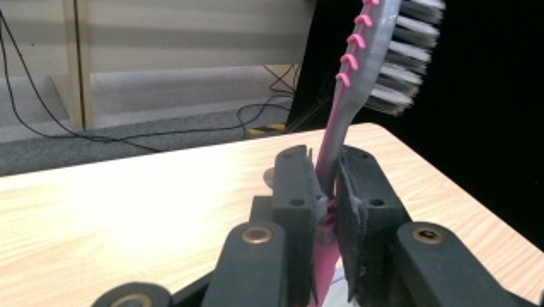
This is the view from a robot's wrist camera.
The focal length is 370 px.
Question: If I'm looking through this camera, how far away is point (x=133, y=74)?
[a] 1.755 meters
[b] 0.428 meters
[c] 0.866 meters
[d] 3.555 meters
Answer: a

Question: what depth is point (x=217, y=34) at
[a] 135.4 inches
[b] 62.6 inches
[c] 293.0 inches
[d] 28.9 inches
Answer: b

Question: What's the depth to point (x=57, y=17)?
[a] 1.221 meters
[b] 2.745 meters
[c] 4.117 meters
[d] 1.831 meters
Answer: a

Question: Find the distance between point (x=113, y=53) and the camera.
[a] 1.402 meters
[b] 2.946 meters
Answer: a

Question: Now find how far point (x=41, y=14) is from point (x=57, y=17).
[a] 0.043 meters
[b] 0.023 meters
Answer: a

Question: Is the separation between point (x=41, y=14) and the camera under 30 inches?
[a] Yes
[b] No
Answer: b

